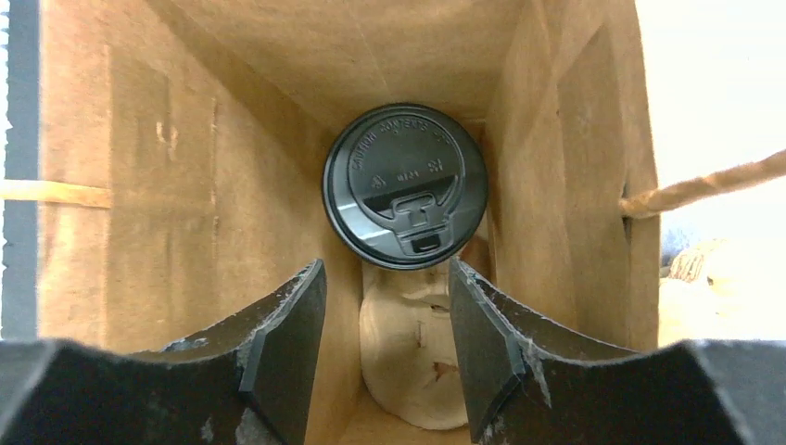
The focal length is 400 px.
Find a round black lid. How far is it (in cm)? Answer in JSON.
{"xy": [405, 180], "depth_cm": 22.3}
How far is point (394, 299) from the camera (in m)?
0.35
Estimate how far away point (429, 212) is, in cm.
22.3
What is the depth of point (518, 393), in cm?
6.9
